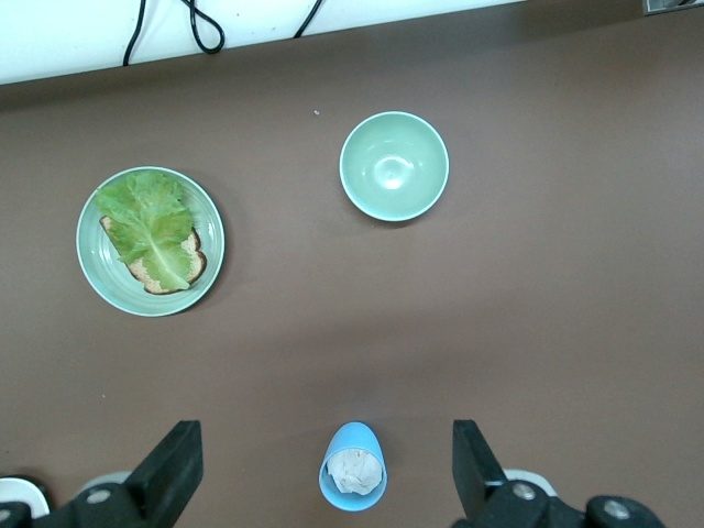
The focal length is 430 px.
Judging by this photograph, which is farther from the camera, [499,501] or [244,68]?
[244,68]

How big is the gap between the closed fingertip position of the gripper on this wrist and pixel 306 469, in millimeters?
489

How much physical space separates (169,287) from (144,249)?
65 millimetres

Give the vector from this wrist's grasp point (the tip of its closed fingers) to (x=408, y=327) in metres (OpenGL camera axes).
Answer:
(0.083, -0.018, -0.422)

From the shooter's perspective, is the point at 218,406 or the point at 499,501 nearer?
the point at 499,501

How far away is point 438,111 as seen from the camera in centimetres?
57.5

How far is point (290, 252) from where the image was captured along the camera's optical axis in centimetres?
58.5

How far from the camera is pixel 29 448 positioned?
1.974ft

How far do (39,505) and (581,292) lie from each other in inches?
31.21

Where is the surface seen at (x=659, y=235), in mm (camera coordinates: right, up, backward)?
(415, 45, -576)

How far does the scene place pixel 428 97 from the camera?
0.575 metres

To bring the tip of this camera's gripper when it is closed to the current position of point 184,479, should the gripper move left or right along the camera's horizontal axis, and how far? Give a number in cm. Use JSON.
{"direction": "left", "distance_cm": 4.4}

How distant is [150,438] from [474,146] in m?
0.607

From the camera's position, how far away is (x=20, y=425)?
0.600 m

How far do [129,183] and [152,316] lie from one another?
0.583 ft

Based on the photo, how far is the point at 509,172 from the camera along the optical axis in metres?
0.576

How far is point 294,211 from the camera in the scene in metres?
0.583

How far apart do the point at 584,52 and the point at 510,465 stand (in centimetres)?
57.5

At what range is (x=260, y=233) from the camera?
58.5 centimetres

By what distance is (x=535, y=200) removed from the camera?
0.577 m

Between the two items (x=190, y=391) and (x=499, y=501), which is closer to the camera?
(x=499, y=501)

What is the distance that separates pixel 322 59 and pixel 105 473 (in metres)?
0.655

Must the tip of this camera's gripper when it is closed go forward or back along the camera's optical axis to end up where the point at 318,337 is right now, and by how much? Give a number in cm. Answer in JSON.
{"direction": "forward", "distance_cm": 42.5}

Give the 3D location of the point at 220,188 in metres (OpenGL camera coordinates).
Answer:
(-0.185, 0.110, -0.584)

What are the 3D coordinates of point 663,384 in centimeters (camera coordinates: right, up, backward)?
(42.6, -16.0, -58.4)
